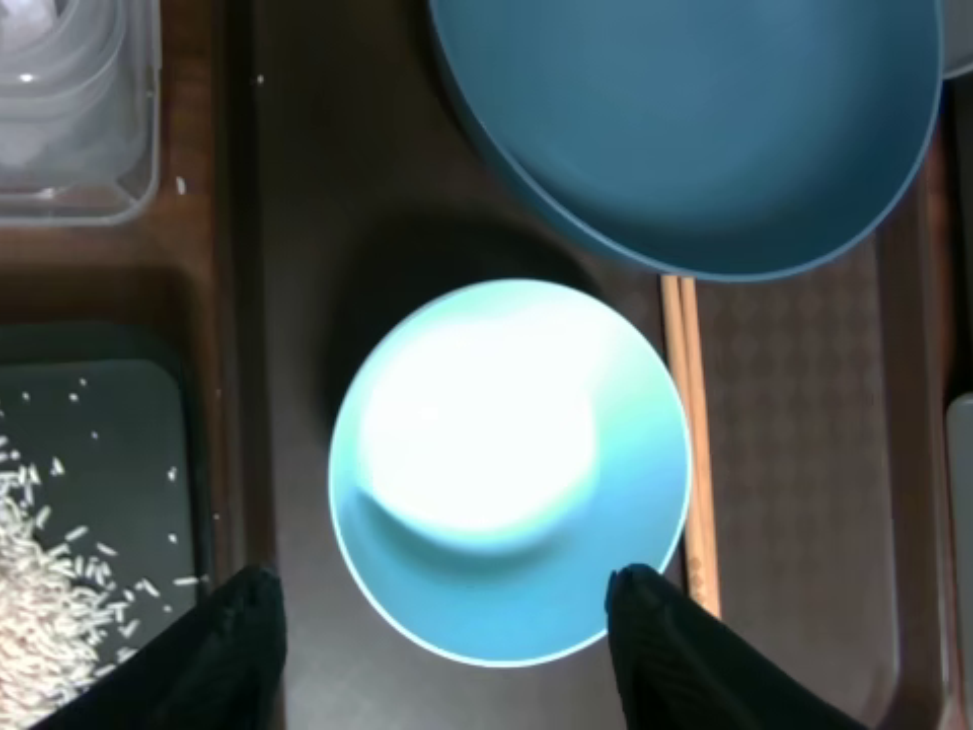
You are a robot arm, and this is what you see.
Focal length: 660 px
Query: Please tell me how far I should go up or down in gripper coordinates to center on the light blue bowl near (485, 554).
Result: down by 9.8 centimeters
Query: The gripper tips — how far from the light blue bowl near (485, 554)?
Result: approx. 15.4 centimeters
